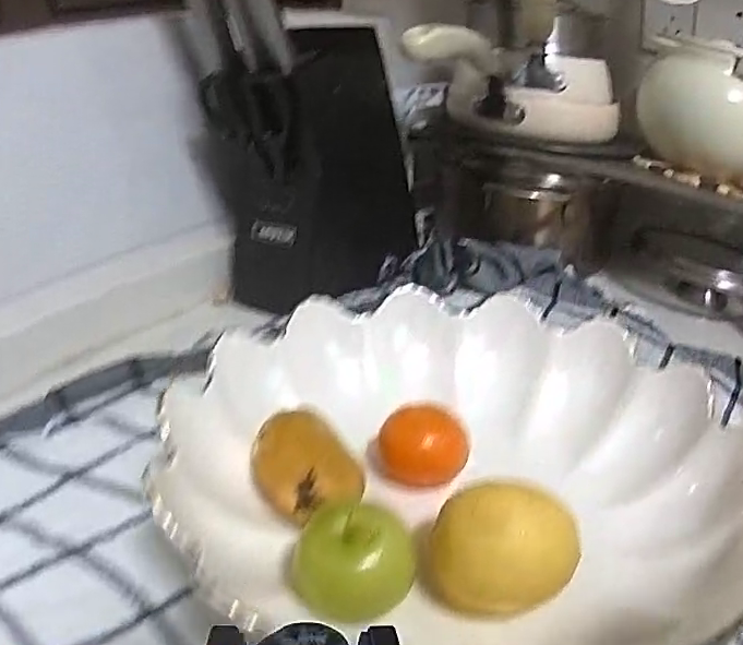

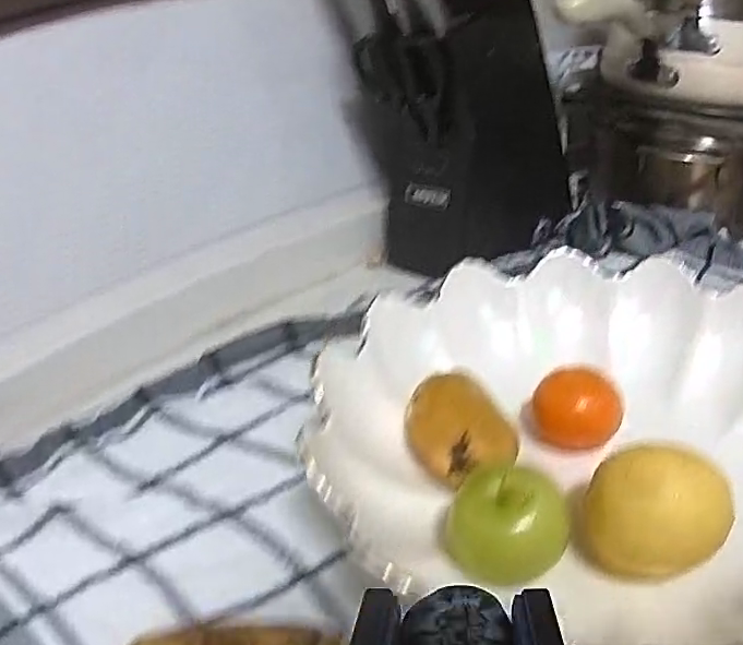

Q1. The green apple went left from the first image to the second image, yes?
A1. no

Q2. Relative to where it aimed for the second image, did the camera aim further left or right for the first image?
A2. right

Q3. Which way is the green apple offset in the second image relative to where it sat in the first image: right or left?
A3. right

